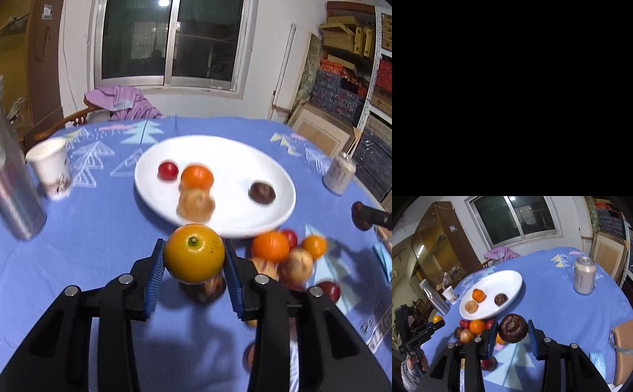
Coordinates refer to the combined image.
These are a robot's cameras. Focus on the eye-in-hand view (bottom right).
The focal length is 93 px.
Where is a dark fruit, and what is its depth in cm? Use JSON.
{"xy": [513, 330], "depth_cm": 11.3}
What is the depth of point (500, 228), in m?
1.151
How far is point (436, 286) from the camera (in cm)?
143.0
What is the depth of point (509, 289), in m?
0.328
